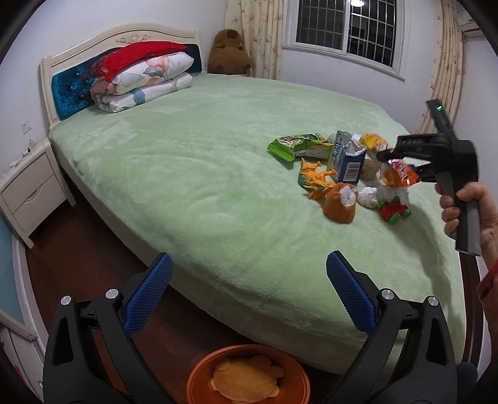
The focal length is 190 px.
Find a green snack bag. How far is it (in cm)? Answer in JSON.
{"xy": [310, 145], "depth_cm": 35.5}
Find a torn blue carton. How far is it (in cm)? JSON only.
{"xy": [346, 159], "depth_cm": 28.4}
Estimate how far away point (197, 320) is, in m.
0.55
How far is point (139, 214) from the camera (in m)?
0.28
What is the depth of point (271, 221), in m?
0.24
